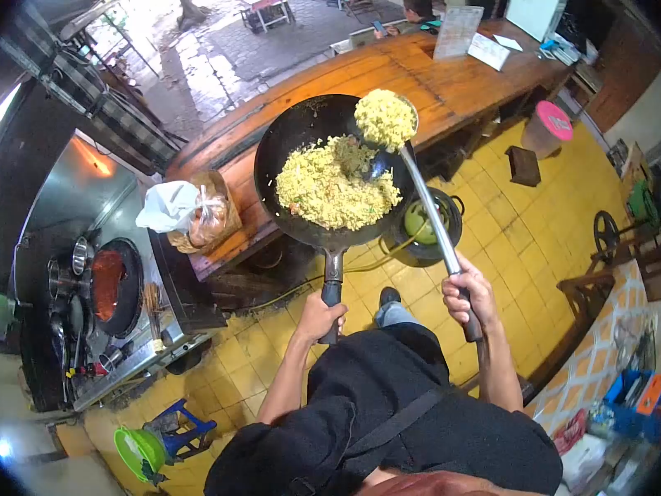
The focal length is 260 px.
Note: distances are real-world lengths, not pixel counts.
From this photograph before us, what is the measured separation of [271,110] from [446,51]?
2.455ft

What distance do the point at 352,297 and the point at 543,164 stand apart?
1.568 m

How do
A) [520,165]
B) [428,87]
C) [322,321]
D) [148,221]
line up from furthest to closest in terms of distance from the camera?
[520,165] > [428,87] > [148,221] > [322,321]

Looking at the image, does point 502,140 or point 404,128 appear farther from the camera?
point 502,140

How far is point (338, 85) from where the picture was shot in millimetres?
775

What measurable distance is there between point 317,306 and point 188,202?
1.496ft

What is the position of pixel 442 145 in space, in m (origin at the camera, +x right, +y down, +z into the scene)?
(0.535, -0.486, 1.063)

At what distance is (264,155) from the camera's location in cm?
54.6

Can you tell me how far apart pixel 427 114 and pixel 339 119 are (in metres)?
0.351

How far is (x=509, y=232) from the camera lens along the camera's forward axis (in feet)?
4.223

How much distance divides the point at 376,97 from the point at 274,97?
0.505 meters

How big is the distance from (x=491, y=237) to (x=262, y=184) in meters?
1.351

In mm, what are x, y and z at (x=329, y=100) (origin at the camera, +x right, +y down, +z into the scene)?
(-1, -352, 536)

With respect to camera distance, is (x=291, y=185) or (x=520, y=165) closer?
(x=291, y=185)

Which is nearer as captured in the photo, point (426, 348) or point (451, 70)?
point (426, 348)

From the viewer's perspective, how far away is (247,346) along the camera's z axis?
1386 millimetres

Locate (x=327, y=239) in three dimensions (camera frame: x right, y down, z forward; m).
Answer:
(-0.006, -0.018, 0.571)

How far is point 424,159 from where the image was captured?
43.00 inches

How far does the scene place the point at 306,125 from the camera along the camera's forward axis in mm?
566

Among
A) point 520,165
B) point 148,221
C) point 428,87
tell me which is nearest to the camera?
point 148,221

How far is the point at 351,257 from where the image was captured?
1420mm

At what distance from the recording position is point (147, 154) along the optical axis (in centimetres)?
72.4

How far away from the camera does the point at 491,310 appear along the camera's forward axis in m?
0.321
